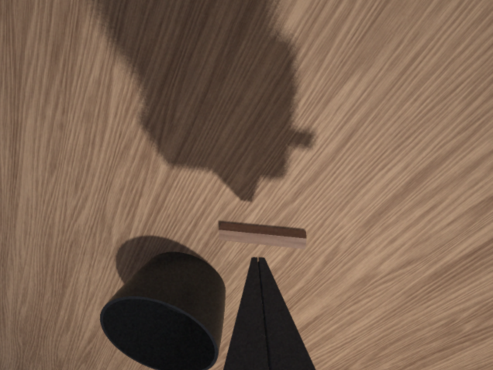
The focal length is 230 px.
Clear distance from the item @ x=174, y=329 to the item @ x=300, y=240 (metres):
0.036 meters
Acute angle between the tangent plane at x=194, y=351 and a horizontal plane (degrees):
84 degrees
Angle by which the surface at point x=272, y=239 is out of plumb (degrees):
88 degrees
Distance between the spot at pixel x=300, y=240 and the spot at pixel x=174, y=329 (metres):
0.164 meters
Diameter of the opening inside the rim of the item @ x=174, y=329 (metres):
0.093 meters
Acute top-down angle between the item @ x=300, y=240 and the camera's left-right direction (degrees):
0 degrees
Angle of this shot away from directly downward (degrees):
28 degrees
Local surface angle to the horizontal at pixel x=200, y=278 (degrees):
81 degrees
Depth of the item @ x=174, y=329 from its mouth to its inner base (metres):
0.049 meters
